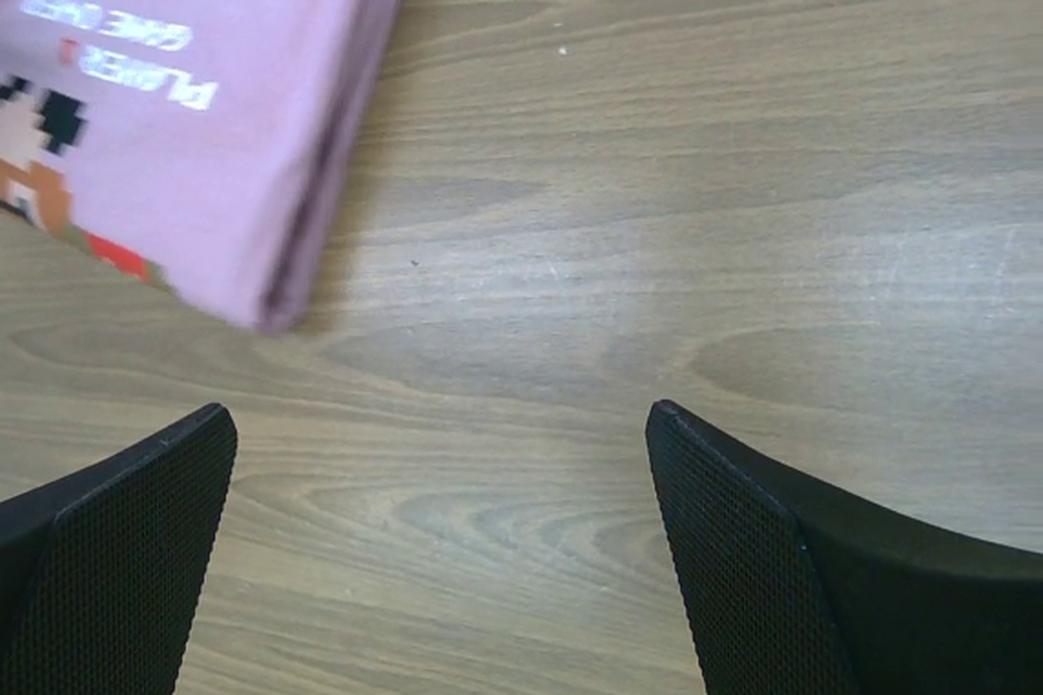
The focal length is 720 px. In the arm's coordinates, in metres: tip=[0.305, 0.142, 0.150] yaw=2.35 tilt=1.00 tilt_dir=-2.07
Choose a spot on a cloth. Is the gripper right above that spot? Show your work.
Cloth: pixel (157, 101)
Spot straight below the gripper: (597, 397)
Error right in the picture ~ -0.183 m
Error up in the picture ~ 0.132 m
Picture right, in the arm's axes = (cos(yaw), sin(yaw)) = (cos(2.35), sin(2.35)) = (-0.703, 0.711)
Picture up, in the arm's axes = (-sin(yaw), cos(yaw)) = (-0.711, -0.703)
Move = error right * picture right + error up * picture up = -0.183 * (-0.703, 0.711) + 0.132 * (-0.711, -0.703) = (0.035, -0.223) m
Target = tip + move = (0.305, 0.142) + (0.035, -0.223) = (0.340, -0.081) m
Length of the move = sqrt(0.035**2 + (-0.223)**2) = 0.226 m
Lined up (within 0.02 m)? 0.226 >= 0.02, so no
